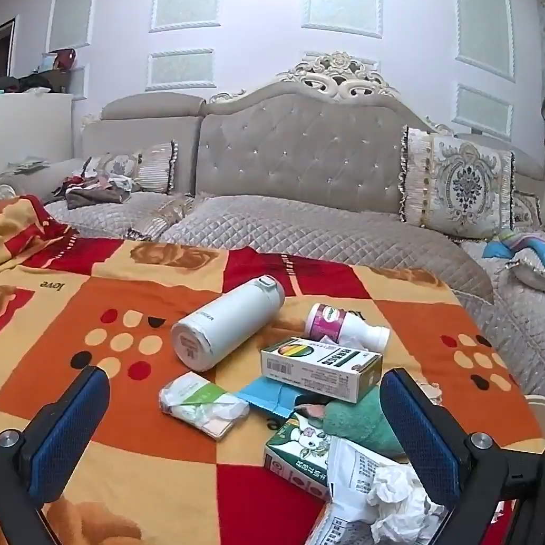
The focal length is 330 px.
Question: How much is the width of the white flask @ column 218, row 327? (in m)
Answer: 0.059

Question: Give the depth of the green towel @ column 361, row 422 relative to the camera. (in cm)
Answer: 23.5

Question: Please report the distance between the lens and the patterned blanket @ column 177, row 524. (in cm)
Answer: 19.6

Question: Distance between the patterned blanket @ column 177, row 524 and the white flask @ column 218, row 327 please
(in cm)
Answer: 20.7

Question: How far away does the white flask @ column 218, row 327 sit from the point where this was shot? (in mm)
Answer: 349

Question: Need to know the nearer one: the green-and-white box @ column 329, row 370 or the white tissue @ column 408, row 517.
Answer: white tissue

